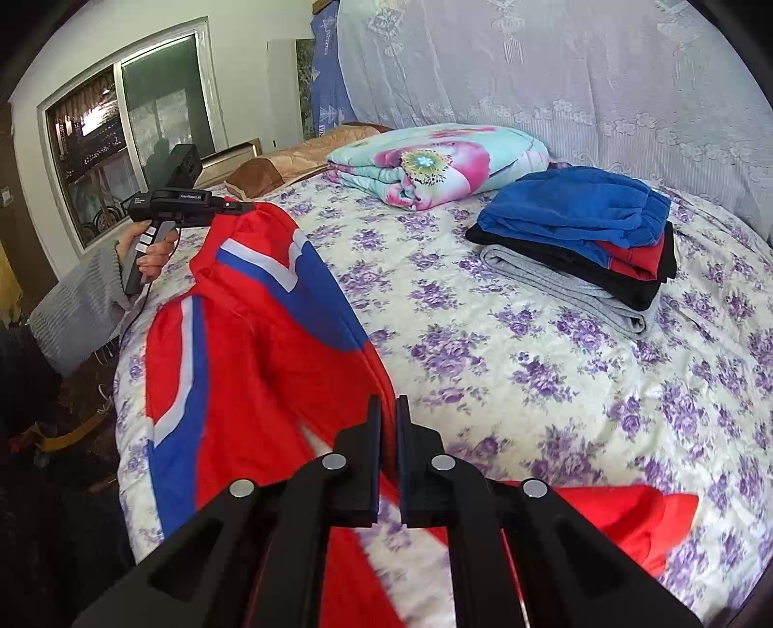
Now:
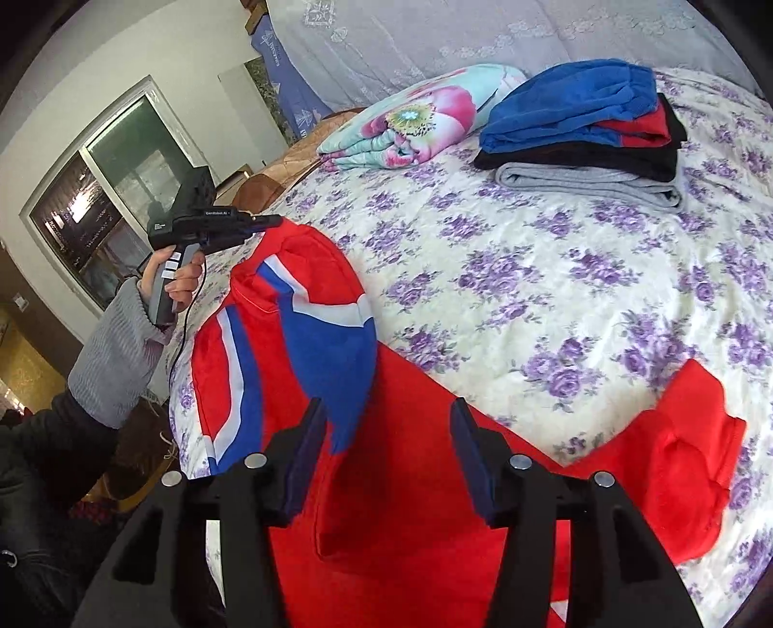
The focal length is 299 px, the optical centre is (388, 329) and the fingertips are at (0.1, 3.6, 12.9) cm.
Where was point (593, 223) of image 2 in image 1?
[552, 331]
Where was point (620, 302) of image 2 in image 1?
[547, 416]
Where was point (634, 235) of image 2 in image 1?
[586, 353]
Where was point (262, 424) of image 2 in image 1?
[203, 425]
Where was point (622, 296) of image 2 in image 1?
[551, 411]
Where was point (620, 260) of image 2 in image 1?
[562, 375]
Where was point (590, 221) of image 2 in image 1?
[550, 329]
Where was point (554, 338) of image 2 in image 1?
[476, 432]
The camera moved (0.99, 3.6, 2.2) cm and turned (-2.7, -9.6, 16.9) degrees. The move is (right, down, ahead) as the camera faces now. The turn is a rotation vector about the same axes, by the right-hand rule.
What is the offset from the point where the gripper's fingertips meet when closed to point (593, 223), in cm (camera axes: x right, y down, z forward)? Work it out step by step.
Same point in image 1: (552, 331)
Lens distortion: too large to triangulate
Estimated depth ≈ 22.7 cm
Right of the camera ≈ 20.0 cm
Down from the camera ≈ -10.4 cm
Offset = (right, down, depth) - fingertips = (20.0, -10.4, 22.7) - (0.1, 3.6, 12.9) = (19.9, -14.0, 9.8) cm
Between the fingers? no
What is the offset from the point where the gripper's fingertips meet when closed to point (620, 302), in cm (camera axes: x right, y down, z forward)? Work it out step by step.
Same point in image 1: (547, 416)
Lens distortion: too large to triangulate
Estimated depth ≈ 17.0 cm
Right of the camera ≈ 17.0 cm
Down from the camera ≈ -2.0 cm
Offset = (right, down, depth) - fingertips = (17.0, -2.0, 17.0) - (0.1, 3.6, 12.9) = (16.9, -5.6, 4.1) cm
Between the fingers? no
